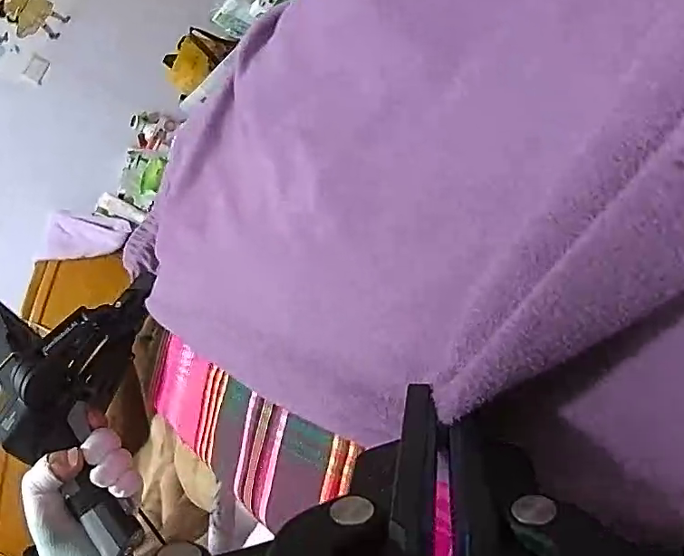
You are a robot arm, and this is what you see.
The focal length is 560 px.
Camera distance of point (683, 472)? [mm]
84 mm
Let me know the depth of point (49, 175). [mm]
1631 mm
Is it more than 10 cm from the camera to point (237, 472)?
yes
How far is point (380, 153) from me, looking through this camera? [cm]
18.7 cm
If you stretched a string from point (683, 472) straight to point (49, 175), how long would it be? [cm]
189.6 cm
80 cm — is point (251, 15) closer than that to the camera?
no
